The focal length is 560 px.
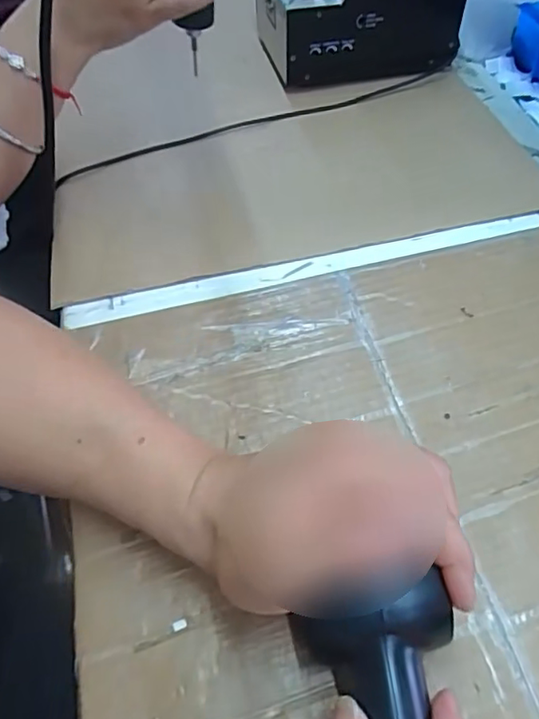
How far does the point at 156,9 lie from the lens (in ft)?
1.196

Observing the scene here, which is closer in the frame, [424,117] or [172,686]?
[172,686]

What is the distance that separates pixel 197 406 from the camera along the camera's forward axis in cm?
35.8

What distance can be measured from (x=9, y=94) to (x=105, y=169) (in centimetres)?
9.8

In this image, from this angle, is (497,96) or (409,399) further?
(497,96)

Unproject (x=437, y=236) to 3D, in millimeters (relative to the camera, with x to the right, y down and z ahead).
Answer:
(133, -98, 427)

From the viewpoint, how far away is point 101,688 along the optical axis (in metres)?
0.284

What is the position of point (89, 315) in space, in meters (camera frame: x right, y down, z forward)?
(-0.123, -0.033, 0.401)

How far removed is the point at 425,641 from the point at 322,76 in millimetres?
501

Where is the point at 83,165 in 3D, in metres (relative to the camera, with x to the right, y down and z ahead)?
(-0.155, -0.164, 0.473)

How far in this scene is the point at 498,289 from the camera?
0.392m

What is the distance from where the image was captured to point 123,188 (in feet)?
1.573

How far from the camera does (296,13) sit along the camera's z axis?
490mm

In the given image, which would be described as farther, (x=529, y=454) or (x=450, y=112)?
(x=450, y=112)

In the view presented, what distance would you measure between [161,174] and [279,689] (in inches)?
15.34

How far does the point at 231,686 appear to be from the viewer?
28.3 cm

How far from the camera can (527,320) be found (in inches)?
14.82

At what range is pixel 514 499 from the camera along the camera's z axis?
12.53 inches

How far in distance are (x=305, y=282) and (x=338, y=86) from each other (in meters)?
0.272

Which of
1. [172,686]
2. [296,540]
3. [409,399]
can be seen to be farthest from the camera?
[409,399]

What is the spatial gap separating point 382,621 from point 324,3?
50.2 cm

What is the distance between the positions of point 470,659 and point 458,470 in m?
0.093

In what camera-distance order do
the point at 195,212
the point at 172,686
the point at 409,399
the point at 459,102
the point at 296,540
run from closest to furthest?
1. the point at 296,540
2. the point at 172,686
3. the point at 409,399
4. the point at 195,212
5. the point at 459,102
